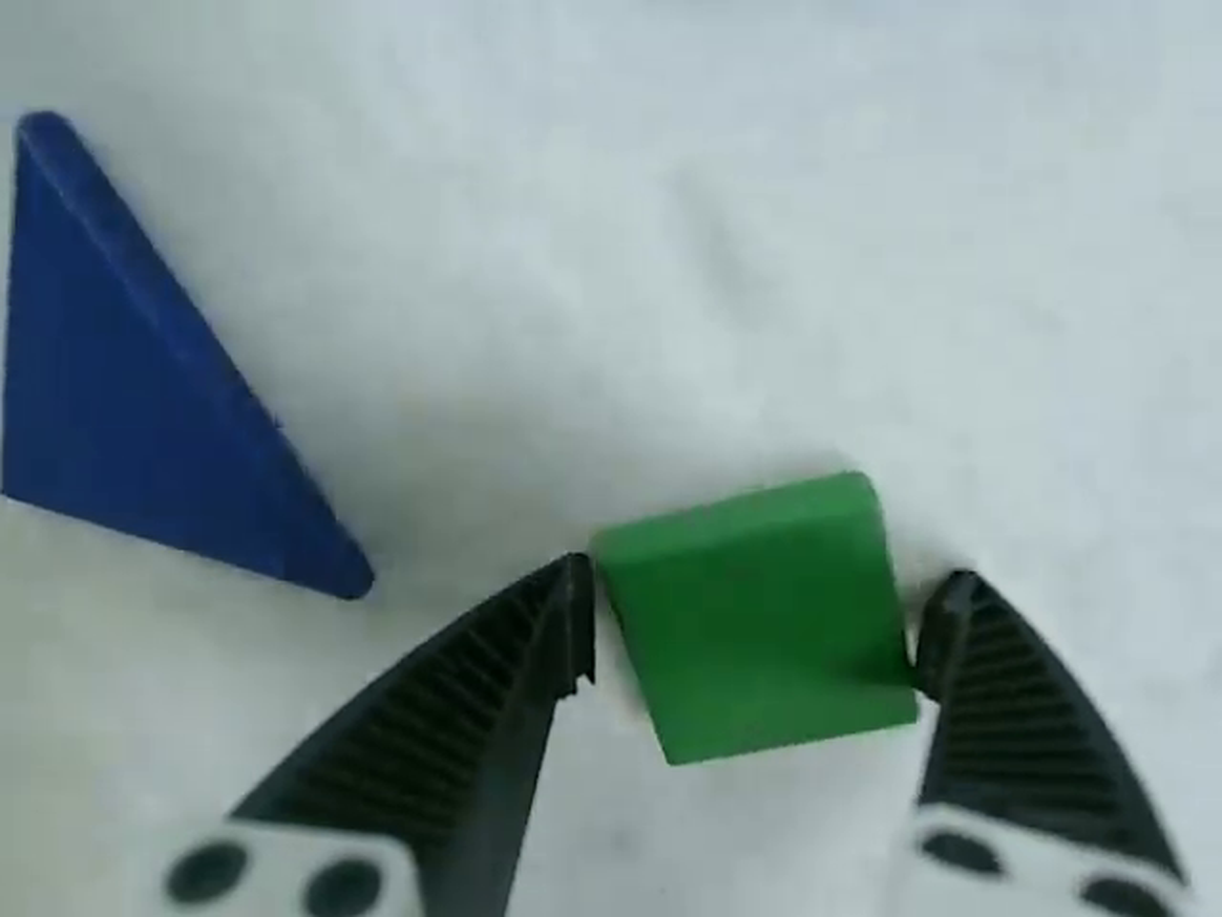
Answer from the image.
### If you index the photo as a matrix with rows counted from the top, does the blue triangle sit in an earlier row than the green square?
yes

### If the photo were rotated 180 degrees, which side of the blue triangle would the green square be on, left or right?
left

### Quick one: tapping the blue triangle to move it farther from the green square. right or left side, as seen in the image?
right

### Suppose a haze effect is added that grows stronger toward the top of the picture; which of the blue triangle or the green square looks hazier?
the blue triangle

